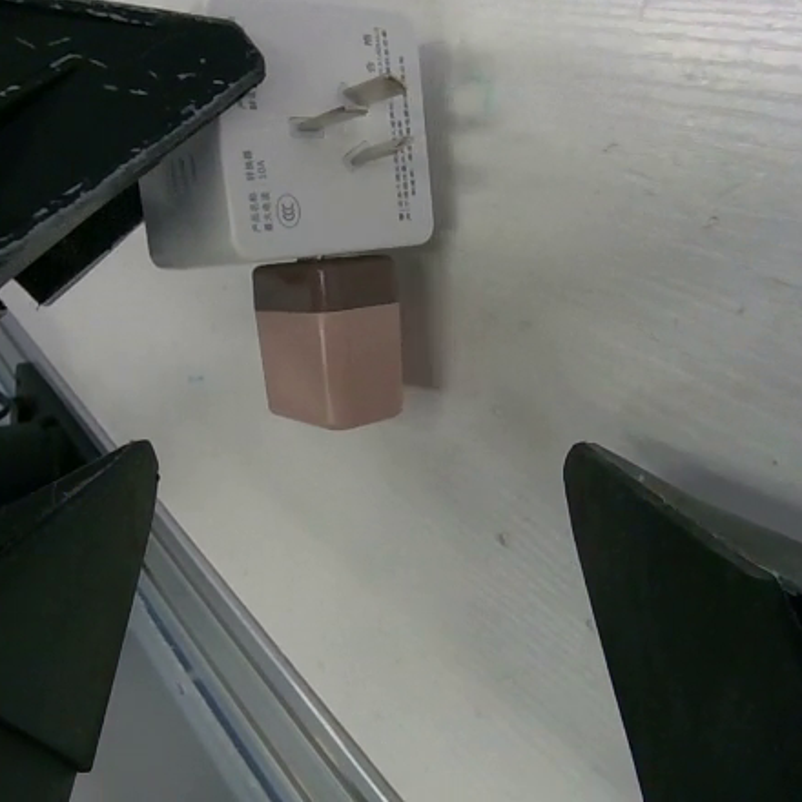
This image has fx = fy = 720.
forward gap from fingertips along the gripper's axis to the white plug seen at (308, 172): 0.06 meters.
